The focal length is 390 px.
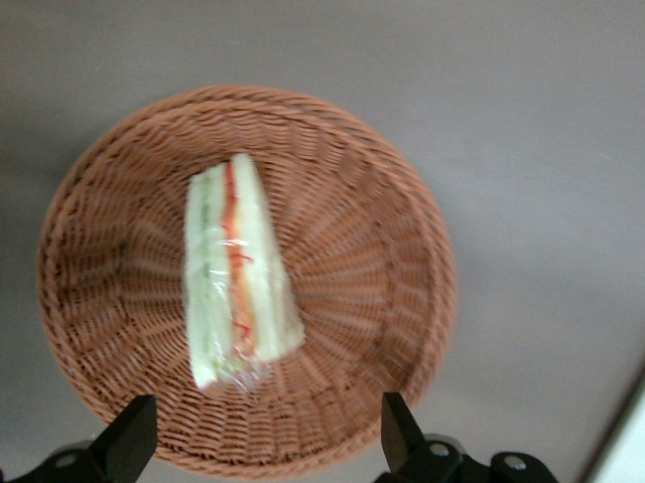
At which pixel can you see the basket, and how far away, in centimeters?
(354, 252), 31.0 centimeters

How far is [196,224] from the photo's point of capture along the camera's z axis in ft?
0.80

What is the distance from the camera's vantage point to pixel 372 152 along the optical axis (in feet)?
0.83

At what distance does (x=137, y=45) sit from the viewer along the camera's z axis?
11.20 inches

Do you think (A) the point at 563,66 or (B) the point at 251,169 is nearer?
(B) the point at 251,169

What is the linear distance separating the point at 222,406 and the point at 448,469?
0.920ft

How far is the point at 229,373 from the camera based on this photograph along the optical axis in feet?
0.70

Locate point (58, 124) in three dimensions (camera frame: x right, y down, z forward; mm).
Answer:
(-202, -93, 295)

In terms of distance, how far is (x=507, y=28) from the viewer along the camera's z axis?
289mm

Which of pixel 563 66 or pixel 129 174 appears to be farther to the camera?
pixel 563 66

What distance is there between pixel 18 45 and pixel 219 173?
0.18m

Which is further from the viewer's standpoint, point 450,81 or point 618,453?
point 618,453

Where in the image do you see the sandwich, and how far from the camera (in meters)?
[236, 273], 0.224 meters

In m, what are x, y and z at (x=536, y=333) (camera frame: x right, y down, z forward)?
(0.187, 0.077, 0.345)

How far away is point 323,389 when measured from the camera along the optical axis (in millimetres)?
337

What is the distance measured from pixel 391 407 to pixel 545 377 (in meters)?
0.29

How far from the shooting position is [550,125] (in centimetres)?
30.5

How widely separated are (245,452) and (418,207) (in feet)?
0.77

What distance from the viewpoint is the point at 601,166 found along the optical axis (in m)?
0.31
